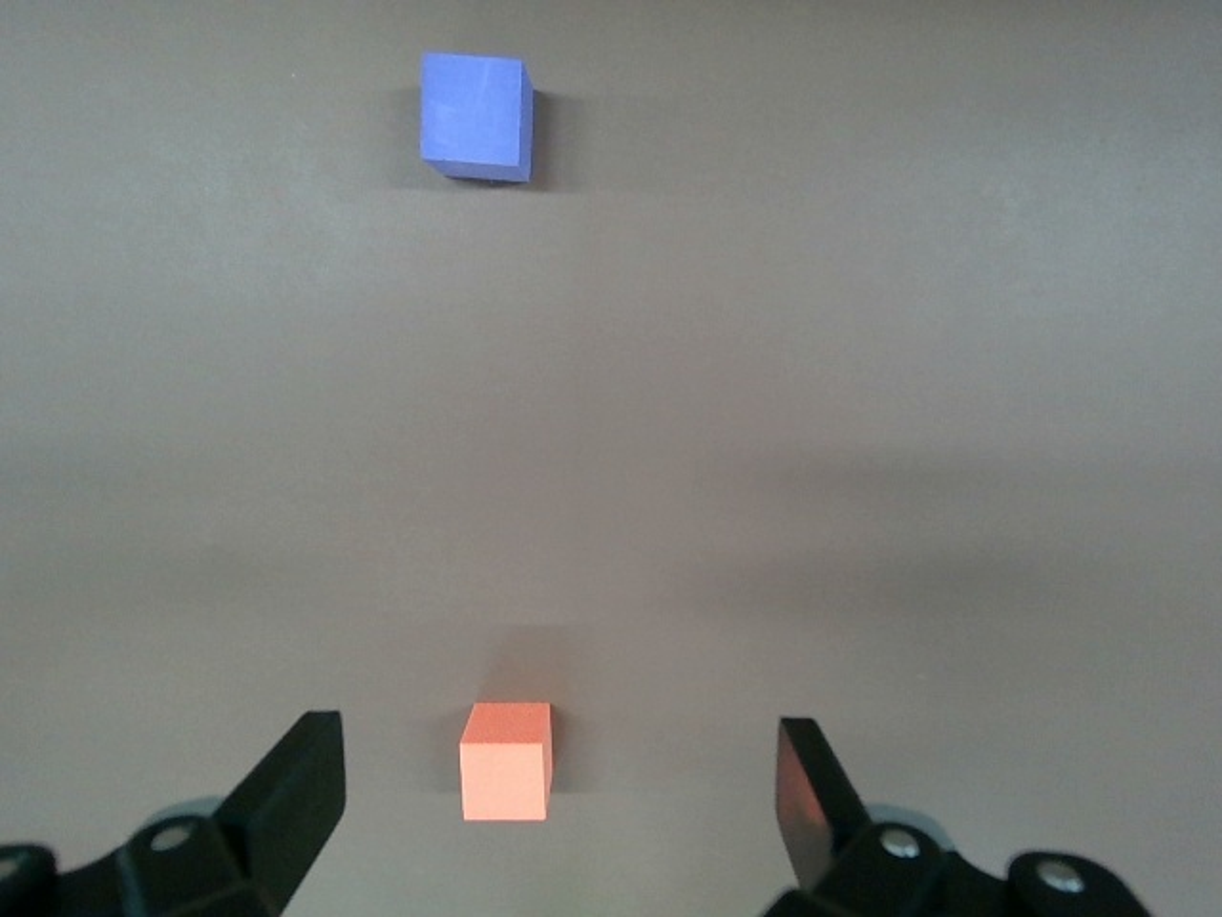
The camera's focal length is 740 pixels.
Prompt: Across, is the orange block located at <506, 759> bigger than 37 millimetres?
Response: Yep.

Prompt: What distance is there between the orange block located at <506, 759> and the purple block located at <472, 117> in mm?
Response: 431

